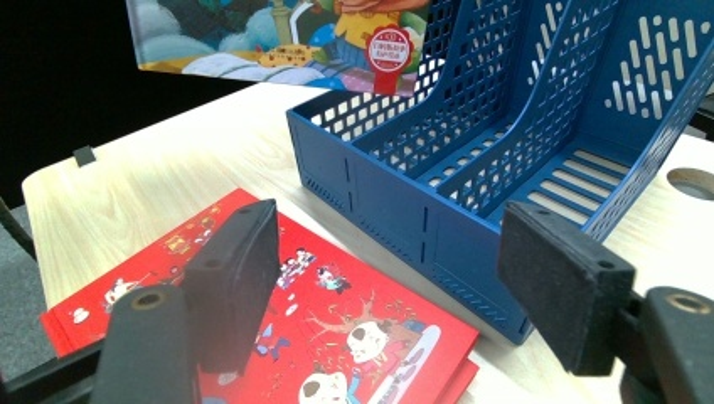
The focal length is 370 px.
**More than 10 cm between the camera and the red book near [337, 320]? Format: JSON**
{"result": true}

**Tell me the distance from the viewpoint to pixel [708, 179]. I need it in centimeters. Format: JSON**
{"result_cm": 35}

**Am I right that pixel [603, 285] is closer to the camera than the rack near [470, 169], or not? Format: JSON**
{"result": true}

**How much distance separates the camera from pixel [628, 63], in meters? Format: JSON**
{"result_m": 0.32}

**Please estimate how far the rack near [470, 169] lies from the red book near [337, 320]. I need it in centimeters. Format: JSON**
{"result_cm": 14}

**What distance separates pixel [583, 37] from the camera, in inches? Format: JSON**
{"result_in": 12}

